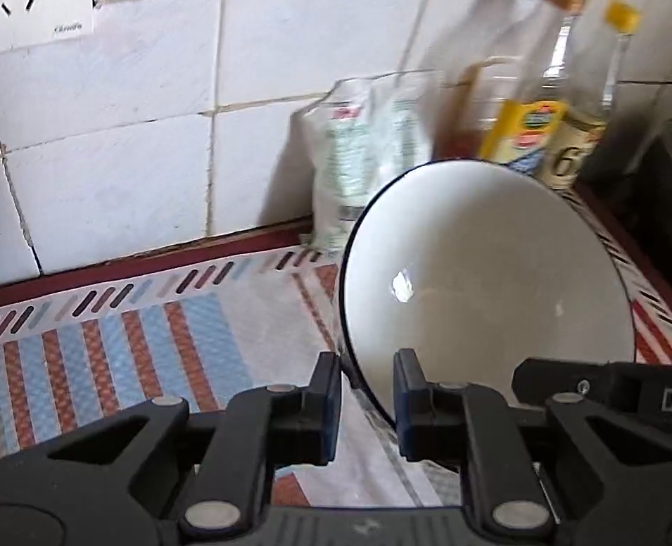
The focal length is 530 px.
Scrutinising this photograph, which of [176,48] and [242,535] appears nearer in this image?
[242,535]

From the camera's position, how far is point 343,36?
34.0 centimetres

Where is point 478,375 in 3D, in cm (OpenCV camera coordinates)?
(5.2, 3.8, 18.9)

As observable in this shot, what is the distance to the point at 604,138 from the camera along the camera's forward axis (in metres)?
0.583

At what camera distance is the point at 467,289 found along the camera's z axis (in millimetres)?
199

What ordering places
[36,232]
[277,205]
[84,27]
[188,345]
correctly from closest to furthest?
[84,27], [36,232], [188,345], [277,205]

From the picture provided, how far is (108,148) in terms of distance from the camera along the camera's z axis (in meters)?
0.331

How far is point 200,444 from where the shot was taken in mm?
89

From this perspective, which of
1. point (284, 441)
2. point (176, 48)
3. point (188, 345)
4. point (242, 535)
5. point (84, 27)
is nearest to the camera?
point (242, 535)

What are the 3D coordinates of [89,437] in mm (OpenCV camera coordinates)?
(-42, 28, 79)

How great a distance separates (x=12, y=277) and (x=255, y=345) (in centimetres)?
21.2

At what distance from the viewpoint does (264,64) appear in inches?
13.13

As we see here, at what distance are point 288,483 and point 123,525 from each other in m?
0.315

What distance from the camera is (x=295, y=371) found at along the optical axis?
408 millimetres

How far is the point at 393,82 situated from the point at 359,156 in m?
0.065

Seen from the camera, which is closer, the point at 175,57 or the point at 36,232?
the point at 175,57

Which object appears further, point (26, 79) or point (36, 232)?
point (36, 232)

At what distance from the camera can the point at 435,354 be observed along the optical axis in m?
0.189

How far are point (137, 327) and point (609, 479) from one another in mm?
396

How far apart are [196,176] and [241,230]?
3.10 inches

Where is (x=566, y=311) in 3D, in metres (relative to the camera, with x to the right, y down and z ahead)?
(0.087, 0.015, 0.188)

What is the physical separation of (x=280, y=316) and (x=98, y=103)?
0.731 feet

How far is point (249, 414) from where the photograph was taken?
0.300 ft
